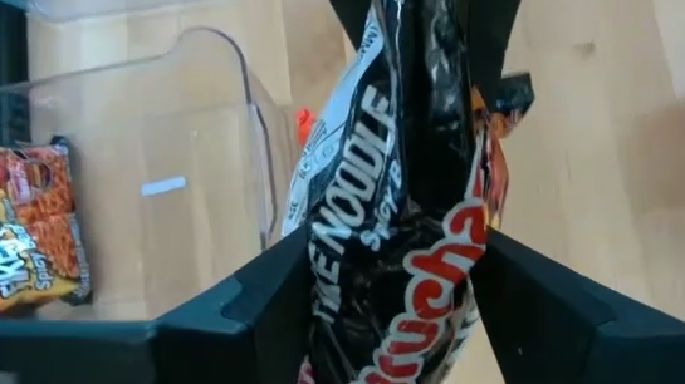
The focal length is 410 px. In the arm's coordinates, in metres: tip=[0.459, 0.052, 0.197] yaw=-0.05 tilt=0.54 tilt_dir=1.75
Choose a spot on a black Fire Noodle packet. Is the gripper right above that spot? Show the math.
Black Fire Noodle packet: at (402, 190)
Where the gripper would land: (391, 239)
Error right in the image: about 0.004 m
Error up in the image: about 0.009 m
Image right, in the arm's axes = (cos(yaw), sin(yaw)) = (cos(-0.05), sin(-0.05)) = (0.999, -0.050)
Image up, in the arm's axes = (-sin(yaw), cos(yaw)) = (0.050, 0.999)
Move = error right * image right + error up * image up = 0.004 * (0.999, -0.050) + 0.009 * (0.050, 0.999) = (0.004, 0.009) m
Target = tip + move = (0.459, 0.052) + (0.004, 0.009) = (0.463, 0.061) m
Length of the move = sqrt(0.004^2 + 0.009^2) = 0.010 m
Lined up (within 0.02 m)? 0.010 < 0.02, so yes
